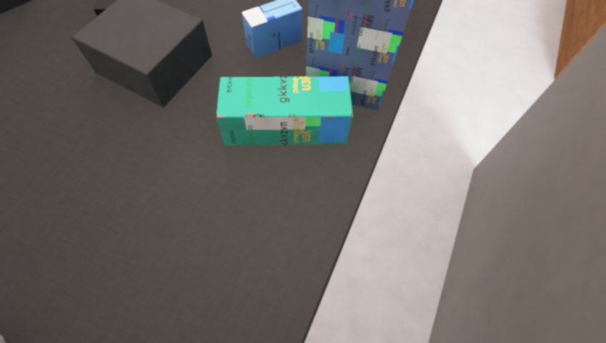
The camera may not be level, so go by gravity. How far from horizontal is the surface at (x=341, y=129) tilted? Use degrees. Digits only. 90
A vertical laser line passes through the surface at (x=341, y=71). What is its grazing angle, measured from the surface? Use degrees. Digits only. 0
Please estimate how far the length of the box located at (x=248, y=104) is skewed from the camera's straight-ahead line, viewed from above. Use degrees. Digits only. 87
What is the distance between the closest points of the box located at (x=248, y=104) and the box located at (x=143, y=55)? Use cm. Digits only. 5.1
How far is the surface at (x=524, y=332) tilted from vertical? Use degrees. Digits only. 0
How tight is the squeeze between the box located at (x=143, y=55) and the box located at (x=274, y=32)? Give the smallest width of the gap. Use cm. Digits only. 3.7
